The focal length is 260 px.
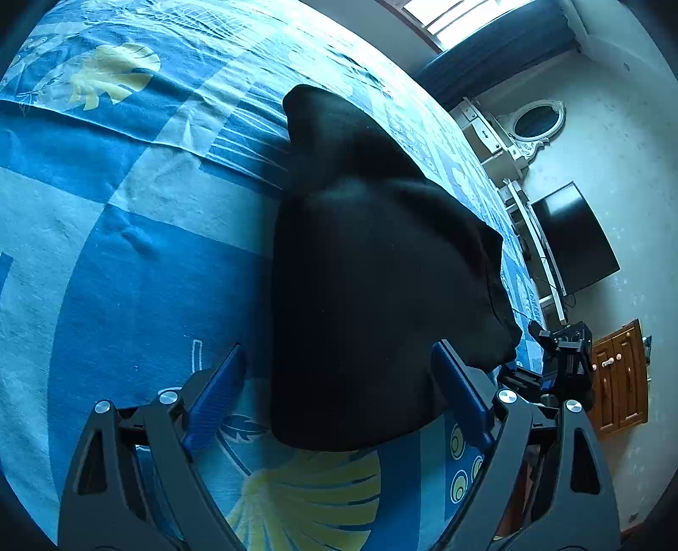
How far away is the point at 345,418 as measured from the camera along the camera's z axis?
0.336 ft

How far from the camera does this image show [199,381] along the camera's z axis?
0.259 ft

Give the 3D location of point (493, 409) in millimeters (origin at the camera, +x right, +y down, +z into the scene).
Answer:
(52, 46, 68)

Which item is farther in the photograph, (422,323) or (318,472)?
(422,323)

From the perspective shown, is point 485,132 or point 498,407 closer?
point 498,407

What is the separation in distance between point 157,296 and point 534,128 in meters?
3.294

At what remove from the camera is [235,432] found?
3.72 inches

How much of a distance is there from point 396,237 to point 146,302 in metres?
0.147

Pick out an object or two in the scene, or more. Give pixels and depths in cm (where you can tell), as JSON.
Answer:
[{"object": "dark TV", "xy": [573, 240]}, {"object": "wooden cabinet", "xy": [618, 382]}, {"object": "black pants", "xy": [373, 279], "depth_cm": 13.9}, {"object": "oval mirror", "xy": [537, 123]}, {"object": "blue patterned bedsheet", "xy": [126, 254], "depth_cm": 9.1}]

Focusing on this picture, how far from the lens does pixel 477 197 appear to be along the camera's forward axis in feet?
2.078

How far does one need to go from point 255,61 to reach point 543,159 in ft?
9.331

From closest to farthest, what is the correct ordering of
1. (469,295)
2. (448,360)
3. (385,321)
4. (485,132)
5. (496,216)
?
(448,360)
(385,321)
(469,295)
(496,216)
(485,132)

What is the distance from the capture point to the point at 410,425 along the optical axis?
0.379 feet

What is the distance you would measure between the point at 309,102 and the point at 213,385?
7.67 inches

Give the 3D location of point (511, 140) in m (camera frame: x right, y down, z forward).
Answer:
(1.842, -1.421, 2.061)

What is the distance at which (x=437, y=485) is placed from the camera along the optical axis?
0.497 feet

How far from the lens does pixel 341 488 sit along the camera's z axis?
0.109 m

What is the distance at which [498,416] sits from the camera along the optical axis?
6.5 cm
